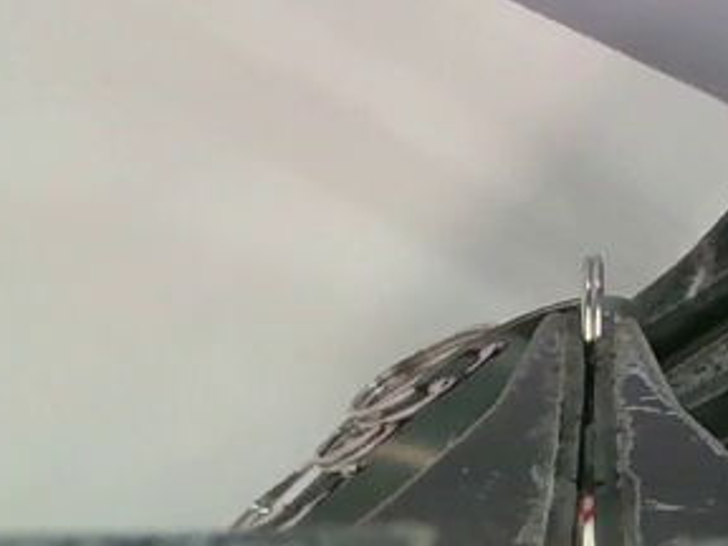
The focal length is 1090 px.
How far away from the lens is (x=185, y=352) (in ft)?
1.978

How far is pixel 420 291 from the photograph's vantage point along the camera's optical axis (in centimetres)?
65.1

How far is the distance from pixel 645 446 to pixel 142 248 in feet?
1.888

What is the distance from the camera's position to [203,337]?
61.1 centimetres

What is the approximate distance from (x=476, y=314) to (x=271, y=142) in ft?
0.605

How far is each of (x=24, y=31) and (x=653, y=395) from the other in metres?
0.729

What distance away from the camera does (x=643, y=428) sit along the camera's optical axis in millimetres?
99

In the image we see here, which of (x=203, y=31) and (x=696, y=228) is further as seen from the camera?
(x=203, y=31)

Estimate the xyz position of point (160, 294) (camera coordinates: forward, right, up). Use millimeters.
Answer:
(628, -106, -11)

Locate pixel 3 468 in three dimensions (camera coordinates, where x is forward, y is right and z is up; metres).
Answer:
(0.545, -0.158, -0.088)

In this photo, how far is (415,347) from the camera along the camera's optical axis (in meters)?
0.621

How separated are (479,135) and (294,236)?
16.8 cm

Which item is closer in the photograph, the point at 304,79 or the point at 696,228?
the point at 696,228

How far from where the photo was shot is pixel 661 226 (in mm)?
719

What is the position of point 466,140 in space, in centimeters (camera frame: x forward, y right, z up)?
(75.8, 7.3, 9.3)

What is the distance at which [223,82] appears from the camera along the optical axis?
0.766 m

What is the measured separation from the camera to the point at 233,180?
697mm

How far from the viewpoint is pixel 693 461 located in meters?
0.090

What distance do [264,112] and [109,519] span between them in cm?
31.1

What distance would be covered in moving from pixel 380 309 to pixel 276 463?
11.8 centimetres
